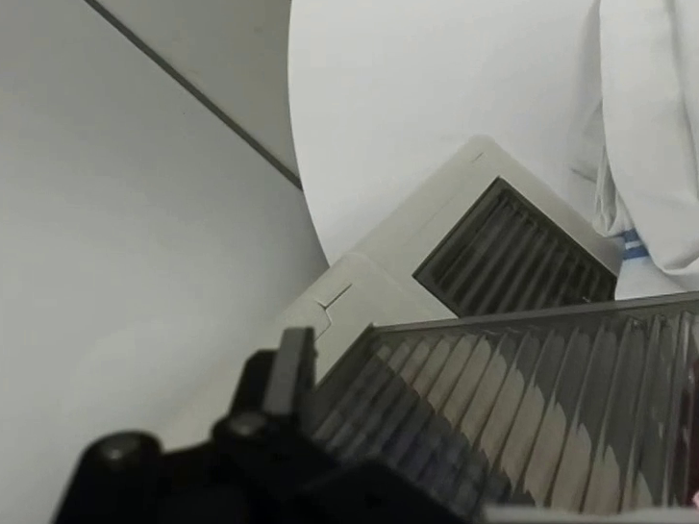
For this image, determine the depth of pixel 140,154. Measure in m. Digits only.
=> 0.895
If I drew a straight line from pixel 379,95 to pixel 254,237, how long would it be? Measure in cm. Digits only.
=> 27.9
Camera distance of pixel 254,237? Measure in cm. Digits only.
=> 89.4
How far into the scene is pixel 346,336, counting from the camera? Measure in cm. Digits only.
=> 39.5
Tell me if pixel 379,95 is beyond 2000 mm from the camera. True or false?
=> False.
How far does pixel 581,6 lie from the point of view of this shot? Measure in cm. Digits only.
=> 58.0
